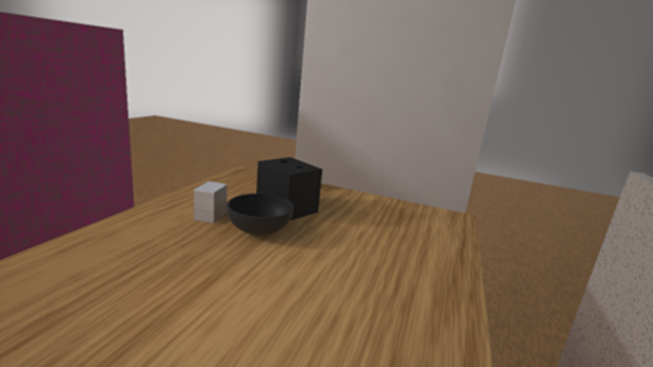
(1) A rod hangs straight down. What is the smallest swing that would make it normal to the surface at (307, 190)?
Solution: 90°.
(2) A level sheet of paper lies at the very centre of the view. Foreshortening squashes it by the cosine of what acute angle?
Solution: 72°.
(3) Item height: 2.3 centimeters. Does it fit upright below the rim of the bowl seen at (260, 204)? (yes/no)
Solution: Yes.
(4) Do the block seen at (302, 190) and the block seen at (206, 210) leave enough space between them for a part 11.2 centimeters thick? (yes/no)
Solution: No.
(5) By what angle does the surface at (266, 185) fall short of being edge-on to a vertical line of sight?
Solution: 0°.
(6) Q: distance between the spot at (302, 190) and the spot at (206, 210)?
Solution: 14.3 centimeters.
